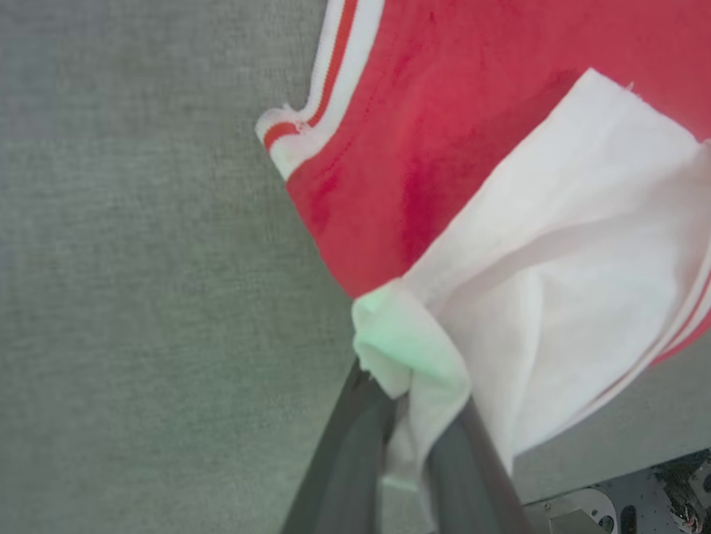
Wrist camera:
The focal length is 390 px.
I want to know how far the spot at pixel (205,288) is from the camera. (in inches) 5.2
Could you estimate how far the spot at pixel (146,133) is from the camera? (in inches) 4.9
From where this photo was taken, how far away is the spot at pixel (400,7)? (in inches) 4.9
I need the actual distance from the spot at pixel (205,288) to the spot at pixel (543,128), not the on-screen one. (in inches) 4.9
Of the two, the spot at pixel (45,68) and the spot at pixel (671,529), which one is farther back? spot at pixel (671,529)
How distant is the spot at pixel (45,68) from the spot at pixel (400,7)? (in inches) 4.1
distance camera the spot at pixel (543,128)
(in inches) 5.0
